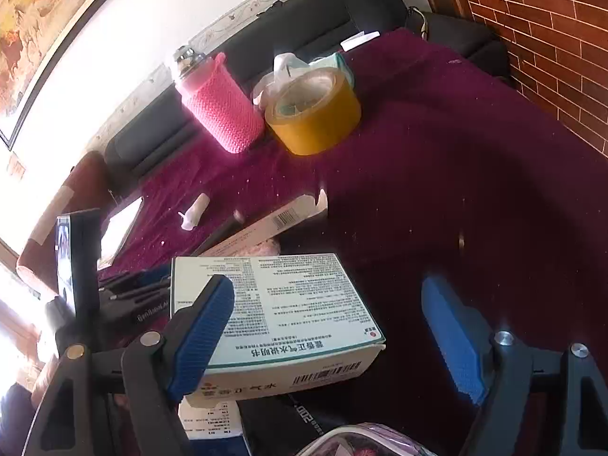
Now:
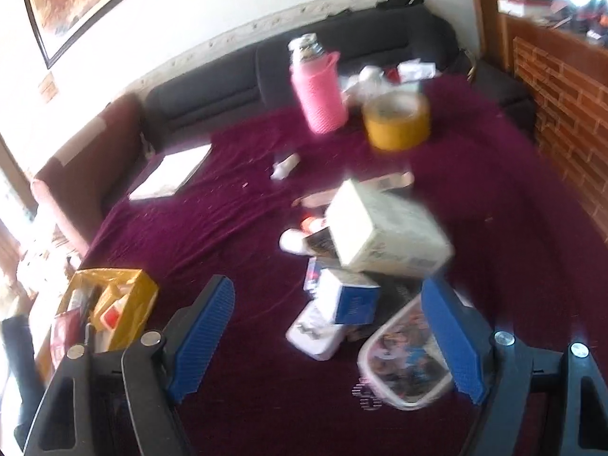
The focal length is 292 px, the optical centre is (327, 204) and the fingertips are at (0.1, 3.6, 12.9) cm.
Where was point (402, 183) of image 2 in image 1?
[316, 208]
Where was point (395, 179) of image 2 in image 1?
[303, 206]
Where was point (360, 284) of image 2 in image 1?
[213, 432]
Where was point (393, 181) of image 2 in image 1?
[300, 211]
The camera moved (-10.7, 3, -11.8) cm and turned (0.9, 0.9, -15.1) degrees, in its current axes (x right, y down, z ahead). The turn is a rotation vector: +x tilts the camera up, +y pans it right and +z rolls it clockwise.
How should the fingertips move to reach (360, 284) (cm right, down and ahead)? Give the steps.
Same point in image 1: (213, 432)
Lens distortion: too large to triangulate
Depth by eye ≈ 21.6 cm
Right of the camera ≈ 2.5 cm
Down from the camera ≈ 6.1 cm
Offset = (right, down, depth) − fingertips = (2.5, 6.1, 21.6) − (0.1, 3.6, 12.9) = (2.4, 2.5, 8.7) cm
Is that point where the fingertips would close? no
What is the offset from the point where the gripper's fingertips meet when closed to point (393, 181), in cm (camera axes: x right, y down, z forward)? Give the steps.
Same point in image 1: (300, 211)
Lens distortion: small
Corrected for the turn = (300, 211) rotated by (-0.9, -0.9, 15.1) degrees = (294, 208)
Parallax in x = 294 − 393 = -99 px
Pixels from centre = 294 − 327 = -33 px
Depth = (focal length × move right − pixels from centre × move ahead) / parallax = (292 × (-10.7) − (-33) × (-11.8)) / (-99) = (-3124.4 − 389.4) / (-99) = -3513.8 / (-99) = 35.5 cm
Right of the camera ≈ 8.2 cm
Down from the camera ≈ -2.9 cm
Offset = (right, down, depth) − fingertips = (8.2, -2.9, 35.5) − (0.1, 3.6, 12.9) = (8.1, -6.5, 22.6) cm
Is that point where the fingertips would close? no
